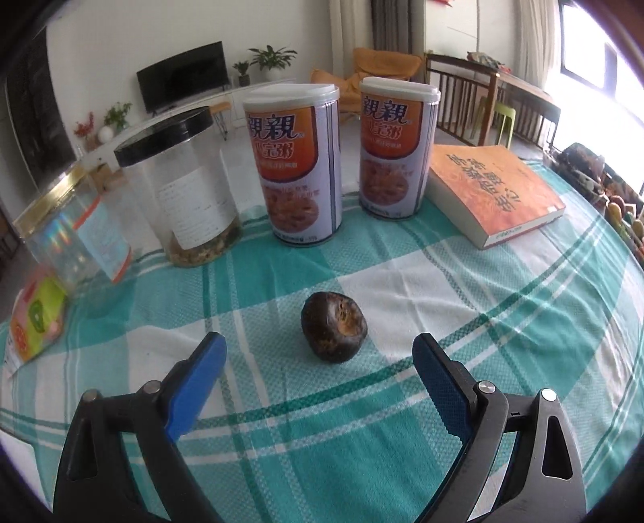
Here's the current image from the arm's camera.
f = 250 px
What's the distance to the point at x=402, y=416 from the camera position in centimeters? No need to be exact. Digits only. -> 11
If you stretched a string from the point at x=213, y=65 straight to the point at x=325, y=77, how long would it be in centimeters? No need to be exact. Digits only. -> 120
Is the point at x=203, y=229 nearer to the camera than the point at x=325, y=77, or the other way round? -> point at x=203, y=229
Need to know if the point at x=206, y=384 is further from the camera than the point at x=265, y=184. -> No.
